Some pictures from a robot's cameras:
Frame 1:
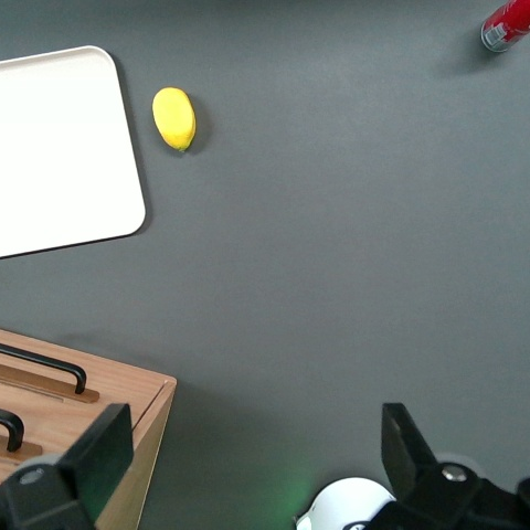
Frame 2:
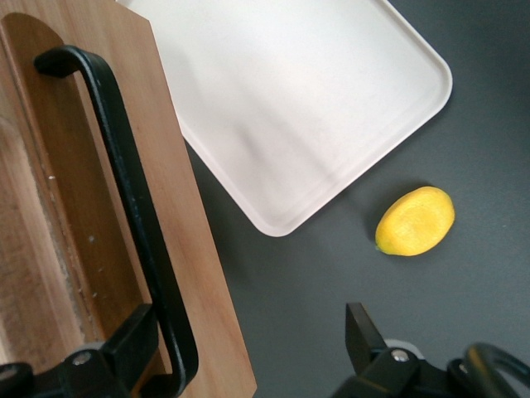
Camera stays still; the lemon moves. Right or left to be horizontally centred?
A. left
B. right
A. left
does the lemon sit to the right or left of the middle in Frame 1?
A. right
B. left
B. left
